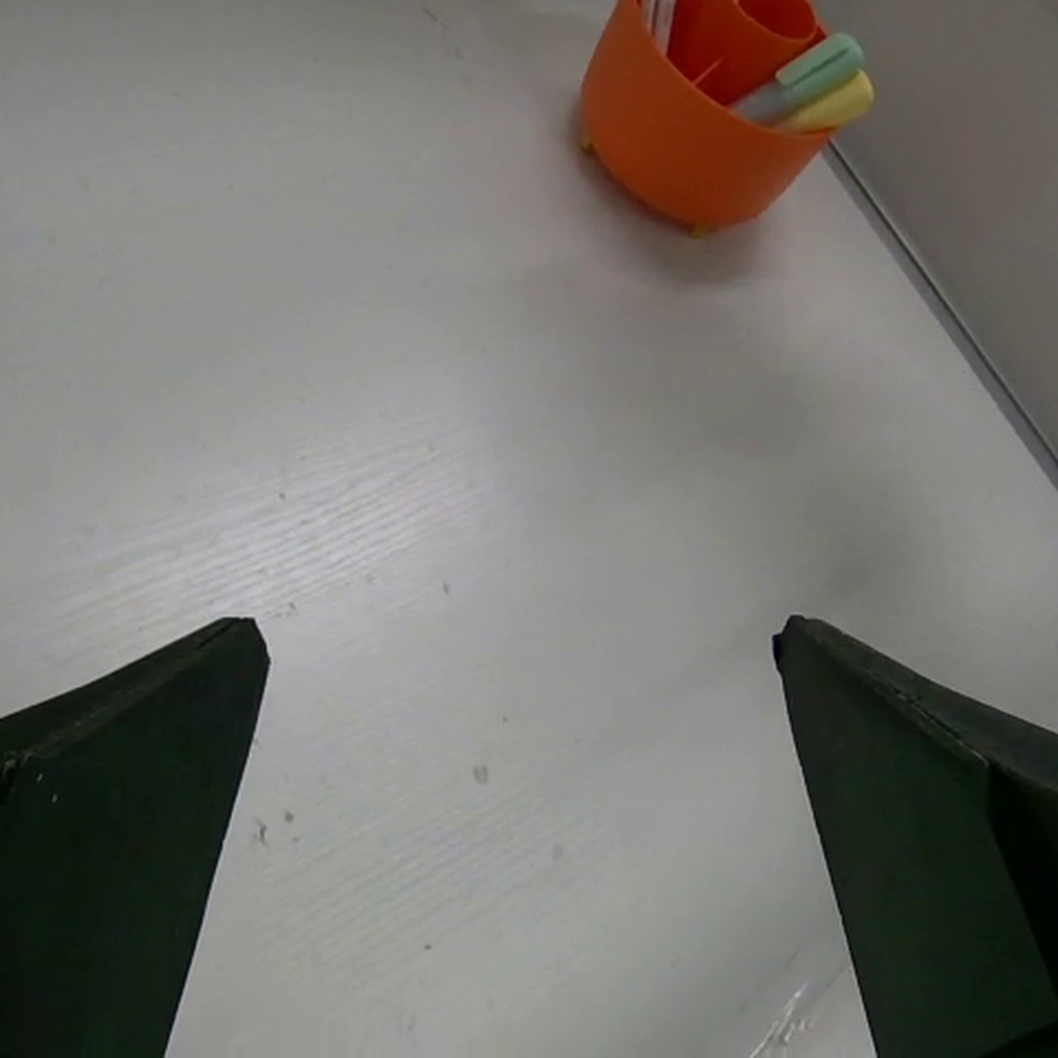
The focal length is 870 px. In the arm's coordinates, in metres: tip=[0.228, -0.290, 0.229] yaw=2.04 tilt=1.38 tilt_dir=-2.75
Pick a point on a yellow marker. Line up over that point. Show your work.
Yellow marker: at (845, 104)
Where the gripper would land: (325, 828)
Gap right in the image ≈ 0.218 m
Gap up in the image ≈ 0.377 m
Image right, in the arm's axes = (cos(yaw), sin(yaw)) = (cos(2.04), sin(2.04)) = (-0.452, 0.892)
Image up, in the arm's axes = (-sin(yaw), cos(yaw)) = (-0.892, -0.452)
Move = gap right · image right + gap up · image up = 0.218 · (-0.452, 0.892) + 0.377 · (-0.892, -0.452) = (-0.435, 0.024) m
Goal = tip + move = (0.228, -0.290) + (-0.435, 0.024) = (-0.207, -0.266) m
Length of the move = √((-0.435)² + 0.024²) = 0.436 m
Lined up before moving (within 0.02 m)? 0.436 ≥ 0.02, so no
